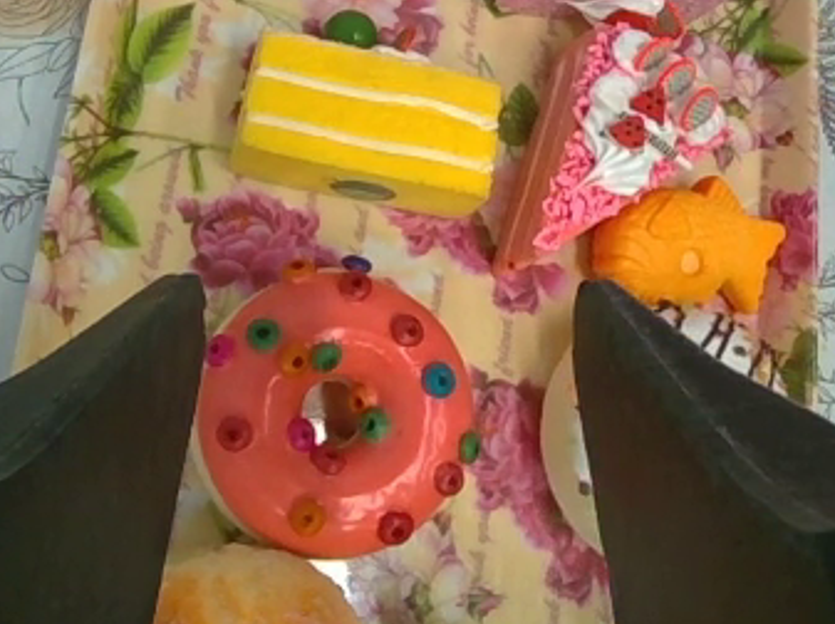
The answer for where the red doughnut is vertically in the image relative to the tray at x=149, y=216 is down.
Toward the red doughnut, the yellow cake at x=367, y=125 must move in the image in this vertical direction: down.
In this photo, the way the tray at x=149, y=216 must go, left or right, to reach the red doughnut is right.
